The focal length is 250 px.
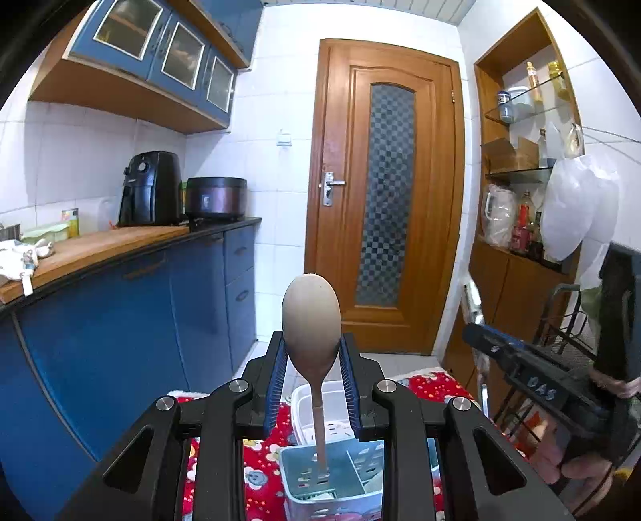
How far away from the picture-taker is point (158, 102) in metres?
0.656

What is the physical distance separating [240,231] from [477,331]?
1100 mm

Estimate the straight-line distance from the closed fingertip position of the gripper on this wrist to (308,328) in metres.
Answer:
0.029

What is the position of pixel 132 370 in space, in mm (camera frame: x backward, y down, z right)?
(-454, 235, -450)

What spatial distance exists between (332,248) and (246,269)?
470 mm

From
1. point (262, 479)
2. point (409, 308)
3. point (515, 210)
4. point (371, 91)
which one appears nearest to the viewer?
point (262, 479)

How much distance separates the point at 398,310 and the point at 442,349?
427 millimetres

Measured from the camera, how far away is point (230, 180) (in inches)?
39.89

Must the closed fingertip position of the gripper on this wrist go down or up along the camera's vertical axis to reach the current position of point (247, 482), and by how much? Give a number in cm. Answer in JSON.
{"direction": "down", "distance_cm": 23.8}

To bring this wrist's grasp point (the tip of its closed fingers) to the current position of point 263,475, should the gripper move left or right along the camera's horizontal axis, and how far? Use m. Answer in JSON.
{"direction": "left", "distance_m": 0.069}

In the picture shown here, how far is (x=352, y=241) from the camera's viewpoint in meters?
1.299

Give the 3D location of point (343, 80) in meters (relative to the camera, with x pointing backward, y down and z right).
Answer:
(-1.045, -1.062, 0.153)

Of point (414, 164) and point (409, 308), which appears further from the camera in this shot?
point (409, 308)

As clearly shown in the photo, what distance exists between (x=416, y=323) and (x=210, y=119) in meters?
1.620

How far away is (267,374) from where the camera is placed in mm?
81

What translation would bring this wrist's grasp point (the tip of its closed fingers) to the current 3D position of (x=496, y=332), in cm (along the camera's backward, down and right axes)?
(-2.6, 1.2, 14.5)

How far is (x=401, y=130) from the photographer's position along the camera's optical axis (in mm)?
1115

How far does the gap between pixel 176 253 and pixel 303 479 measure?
65.4 centimetres

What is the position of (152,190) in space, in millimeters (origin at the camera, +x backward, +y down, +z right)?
(-681, -290, -562)

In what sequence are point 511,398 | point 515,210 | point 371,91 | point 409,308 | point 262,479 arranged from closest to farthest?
1. point 262,479
2. point 511,398
3. point 515,210
4. point 371,91
5. point 409,308

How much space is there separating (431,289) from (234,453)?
1471 mm

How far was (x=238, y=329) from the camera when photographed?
1.207 metres

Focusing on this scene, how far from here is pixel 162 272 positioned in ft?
1.908

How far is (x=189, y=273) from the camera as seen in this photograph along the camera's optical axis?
0.724m

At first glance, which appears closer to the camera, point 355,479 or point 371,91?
point 355,479

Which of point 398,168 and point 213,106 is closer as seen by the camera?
point 213,106

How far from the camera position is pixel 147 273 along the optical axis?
515 millimetres
